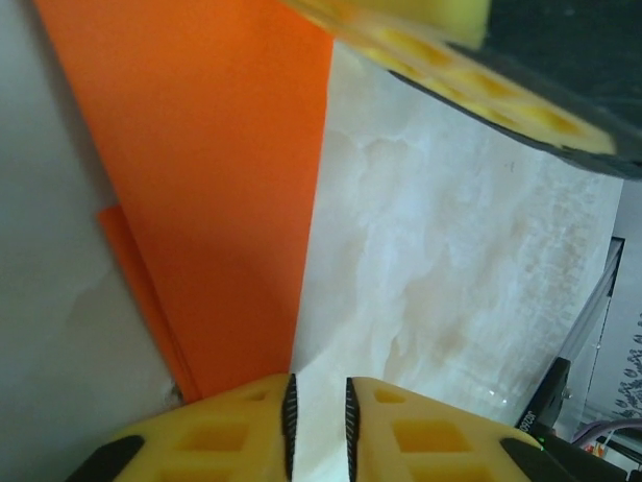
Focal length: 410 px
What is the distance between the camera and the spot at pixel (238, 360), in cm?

8.4

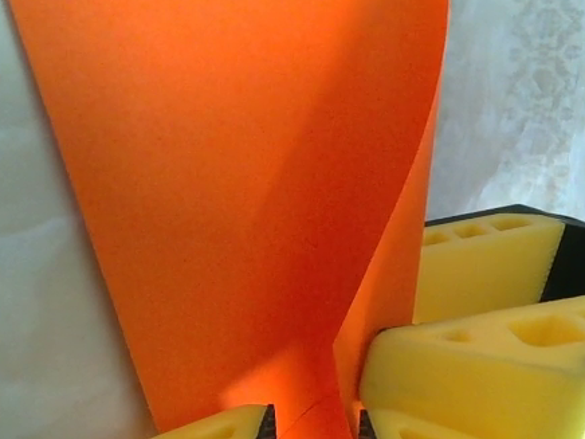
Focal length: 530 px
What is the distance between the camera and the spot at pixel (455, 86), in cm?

18.3

